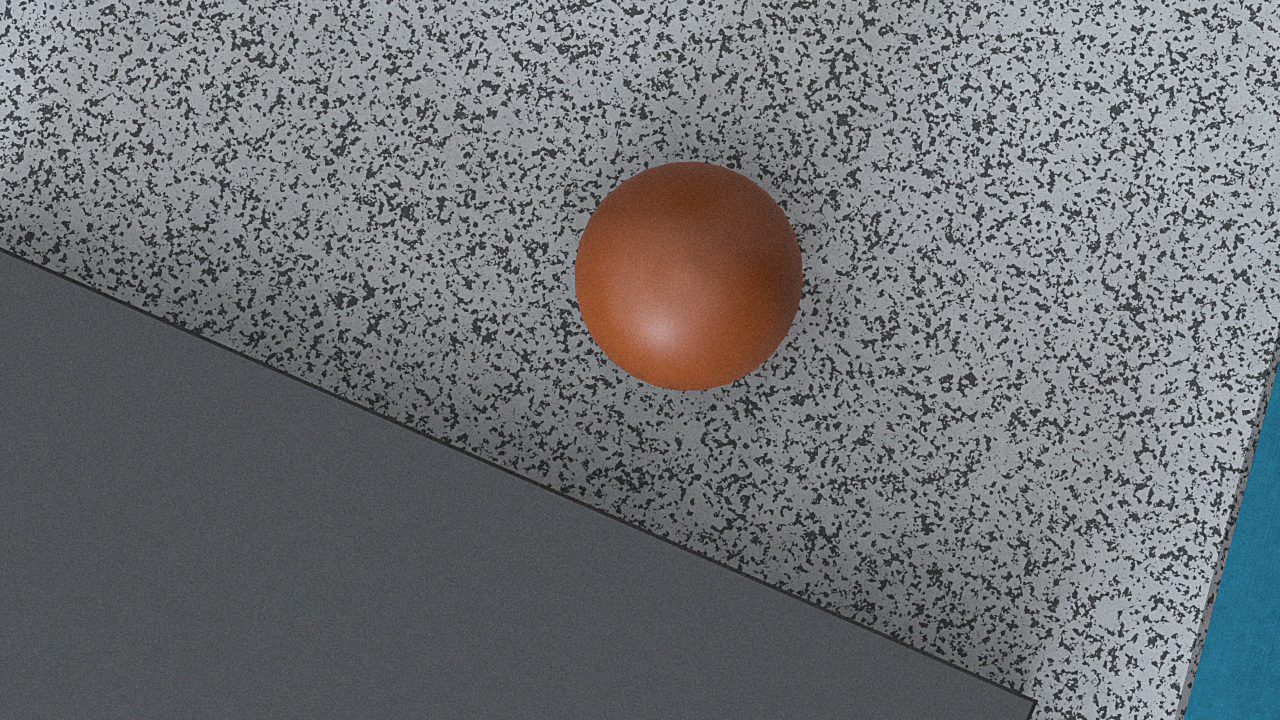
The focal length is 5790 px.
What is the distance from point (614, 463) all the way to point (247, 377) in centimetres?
8.3

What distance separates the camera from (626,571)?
113.4 cm

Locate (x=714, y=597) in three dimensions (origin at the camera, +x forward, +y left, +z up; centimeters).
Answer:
(113.4, -1.5, -4.7)

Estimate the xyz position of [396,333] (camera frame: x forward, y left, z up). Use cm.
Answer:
(117.5, 4.9, 0.5)

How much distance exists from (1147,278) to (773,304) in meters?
0.086

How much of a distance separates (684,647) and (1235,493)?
122 millimetres

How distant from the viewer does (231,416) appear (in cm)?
113.6

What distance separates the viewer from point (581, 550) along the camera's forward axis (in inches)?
44.67

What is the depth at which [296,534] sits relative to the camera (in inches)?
44.67

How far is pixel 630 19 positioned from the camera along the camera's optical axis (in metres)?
1.178

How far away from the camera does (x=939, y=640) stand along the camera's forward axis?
117.1 centimetres

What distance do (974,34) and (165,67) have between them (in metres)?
0.165

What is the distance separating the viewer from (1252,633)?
2.045 m

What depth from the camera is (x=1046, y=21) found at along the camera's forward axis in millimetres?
1178

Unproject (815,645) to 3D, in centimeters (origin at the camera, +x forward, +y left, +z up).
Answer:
(113.4, -3.4, -5.6)

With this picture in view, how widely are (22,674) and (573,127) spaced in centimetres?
15.9

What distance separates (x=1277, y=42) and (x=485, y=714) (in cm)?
21.4

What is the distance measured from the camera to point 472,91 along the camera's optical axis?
1177 millimetres
